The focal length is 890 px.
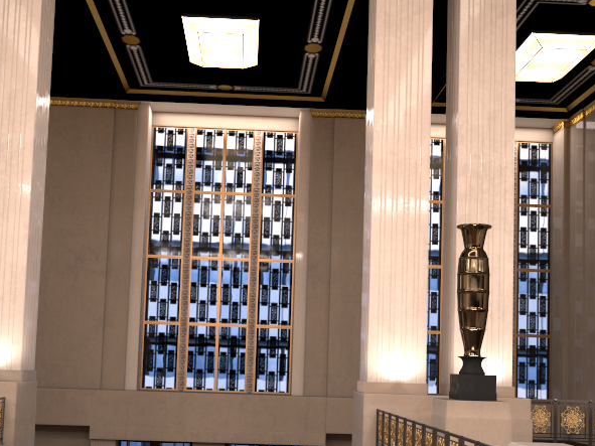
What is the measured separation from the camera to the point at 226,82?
55.1ft

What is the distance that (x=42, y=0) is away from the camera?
35.9ft

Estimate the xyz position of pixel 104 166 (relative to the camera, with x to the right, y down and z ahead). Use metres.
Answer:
(-3.78, -1.09, 17.40)

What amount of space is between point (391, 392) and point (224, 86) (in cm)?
847

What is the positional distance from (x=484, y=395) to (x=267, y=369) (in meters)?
9.06

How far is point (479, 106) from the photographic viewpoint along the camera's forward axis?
36.1 ft

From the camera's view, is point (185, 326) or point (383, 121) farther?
point (185, 326)

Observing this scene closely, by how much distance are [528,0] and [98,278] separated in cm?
925

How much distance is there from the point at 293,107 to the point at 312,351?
4.83m

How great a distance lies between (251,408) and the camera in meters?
16.5

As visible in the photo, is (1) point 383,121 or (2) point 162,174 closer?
(1) point 383,121

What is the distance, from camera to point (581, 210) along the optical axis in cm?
1716

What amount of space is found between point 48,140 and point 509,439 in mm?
11731

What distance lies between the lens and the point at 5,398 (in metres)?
9.81

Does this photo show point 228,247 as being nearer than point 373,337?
No

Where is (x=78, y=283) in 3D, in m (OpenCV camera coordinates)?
(-4.24, 1.17, 17.00)

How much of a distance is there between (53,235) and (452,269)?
9.12 m

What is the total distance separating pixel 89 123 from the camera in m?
17.5

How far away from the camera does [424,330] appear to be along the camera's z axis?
10526 millimetres

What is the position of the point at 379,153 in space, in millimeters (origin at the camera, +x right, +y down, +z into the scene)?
(983, -830, 10838)

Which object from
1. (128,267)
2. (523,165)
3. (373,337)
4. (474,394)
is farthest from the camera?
(523,165)

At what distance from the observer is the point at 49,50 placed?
11.4 m

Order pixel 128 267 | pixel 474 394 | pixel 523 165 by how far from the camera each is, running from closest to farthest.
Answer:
pixel 474 394
pixel 128 267
pixel 523 165
